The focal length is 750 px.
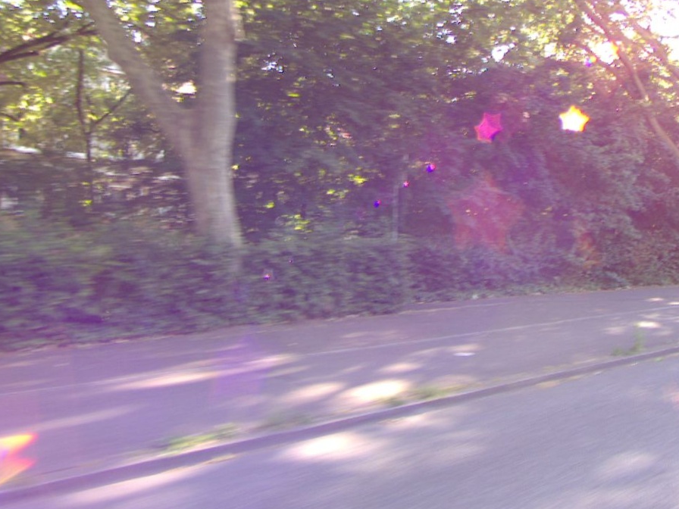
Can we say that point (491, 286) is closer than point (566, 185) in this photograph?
Yes

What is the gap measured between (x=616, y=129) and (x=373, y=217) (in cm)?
760

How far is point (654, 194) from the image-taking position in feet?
69.7

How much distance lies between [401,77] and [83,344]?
32.7 ft

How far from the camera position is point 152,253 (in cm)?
984

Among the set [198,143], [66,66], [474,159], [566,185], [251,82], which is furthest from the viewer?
[66,66]

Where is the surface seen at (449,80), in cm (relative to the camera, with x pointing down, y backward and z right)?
(-445, -1998, 289)

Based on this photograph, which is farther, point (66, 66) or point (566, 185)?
point (66, 66)

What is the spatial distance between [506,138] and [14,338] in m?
12.9

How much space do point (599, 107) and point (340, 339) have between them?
1385 centimetres

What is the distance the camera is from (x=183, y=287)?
33.4 feet

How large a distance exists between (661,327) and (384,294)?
432cm

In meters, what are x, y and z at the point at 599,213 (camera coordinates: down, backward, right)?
(-1.03, -19.64, 6.70)

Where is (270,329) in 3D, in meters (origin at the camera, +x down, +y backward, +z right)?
(1.00, -10.33, -0.95)

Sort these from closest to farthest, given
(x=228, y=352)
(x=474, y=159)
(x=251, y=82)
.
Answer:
(x=228, y=352), (x=251, y=82), (x=474, y=159)

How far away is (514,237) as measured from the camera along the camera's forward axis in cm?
1851

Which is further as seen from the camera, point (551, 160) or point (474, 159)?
point (551, 160)

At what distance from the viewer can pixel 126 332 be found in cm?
949

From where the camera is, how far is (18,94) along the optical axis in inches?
1147

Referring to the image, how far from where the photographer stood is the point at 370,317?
11941 mm

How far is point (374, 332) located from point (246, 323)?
1.81 metres

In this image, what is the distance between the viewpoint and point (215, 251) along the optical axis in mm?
10746

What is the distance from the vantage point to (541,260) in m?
19.2
